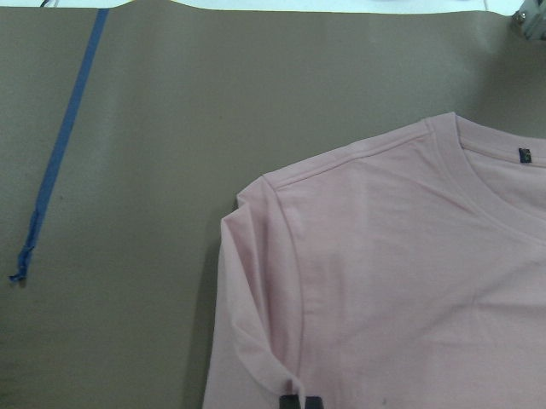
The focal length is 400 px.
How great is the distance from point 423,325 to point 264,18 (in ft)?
0.926

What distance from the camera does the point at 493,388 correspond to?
23.2 centimetres

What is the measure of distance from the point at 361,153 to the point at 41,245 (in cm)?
23.7

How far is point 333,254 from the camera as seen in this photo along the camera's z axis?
266 millimetres

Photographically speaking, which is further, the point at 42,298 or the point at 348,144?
the point at 348,144

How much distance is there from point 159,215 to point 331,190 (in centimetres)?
12.4

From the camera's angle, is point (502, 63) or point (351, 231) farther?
point (502, 63)

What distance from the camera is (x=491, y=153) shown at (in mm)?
293

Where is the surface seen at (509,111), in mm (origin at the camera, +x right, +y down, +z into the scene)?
(184, -74, 307)

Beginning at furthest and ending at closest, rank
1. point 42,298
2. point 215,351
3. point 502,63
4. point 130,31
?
1. point 130,31
2. point 502,63
3. point 42,298
4. point 215,351

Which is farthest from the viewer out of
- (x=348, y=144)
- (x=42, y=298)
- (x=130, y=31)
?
(x=130, y=31)

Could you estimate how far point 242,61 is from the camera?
1.095 feet

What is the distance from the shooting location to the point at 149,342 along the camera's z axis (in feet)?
0.816

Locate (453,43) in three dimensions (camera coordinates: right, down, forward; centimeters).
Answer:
(15.3, -13.9, 33.6)

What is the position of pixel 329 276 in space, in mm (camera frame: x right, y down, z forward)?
(37, 46, 260)

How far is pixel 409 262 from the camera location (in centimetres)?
26.3

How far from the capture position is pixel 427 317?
0.818ft

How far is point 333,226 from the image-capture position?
0.899 feet

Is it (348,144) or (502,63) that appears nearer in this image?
(348,144)

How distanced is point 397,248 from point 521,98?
6.53 inches

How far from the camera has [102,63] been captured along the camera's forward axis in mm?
337

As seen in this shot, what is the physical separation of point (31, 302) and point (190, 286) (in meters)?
0.106

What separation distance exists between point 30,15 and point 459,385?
0.454 meters
